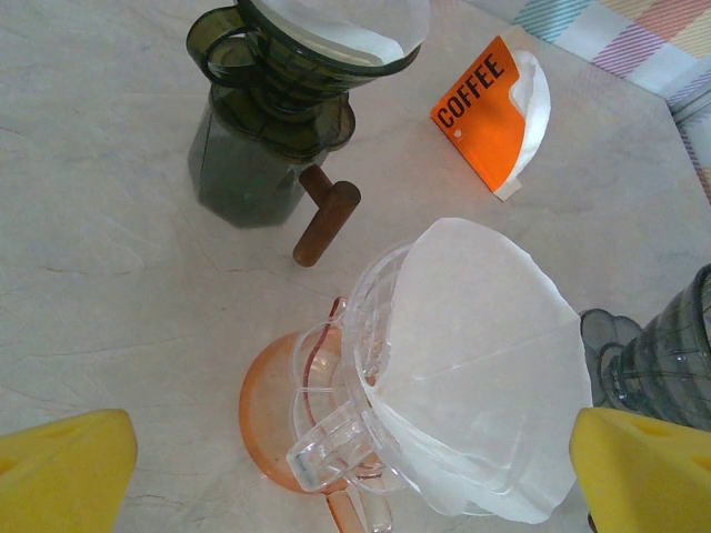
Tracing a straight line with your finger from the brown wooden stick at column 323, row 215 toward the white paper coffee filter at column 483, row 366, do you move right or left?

right

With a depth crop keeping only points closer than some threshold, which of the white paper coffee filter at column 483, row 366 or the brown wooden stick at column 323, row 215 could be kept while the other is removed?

the white paper coffee filter

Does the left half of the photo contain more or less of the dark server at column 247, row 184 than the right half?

more

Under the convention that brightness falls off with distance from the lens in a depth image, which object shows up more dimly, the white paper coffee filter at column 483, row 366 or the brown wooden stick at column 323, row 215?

the brown wooden stick

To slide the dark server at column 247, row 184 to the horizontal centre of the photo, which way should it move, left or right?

right

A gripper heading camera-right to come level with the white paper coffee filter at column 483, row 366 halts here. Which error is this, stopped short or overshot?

stopped short

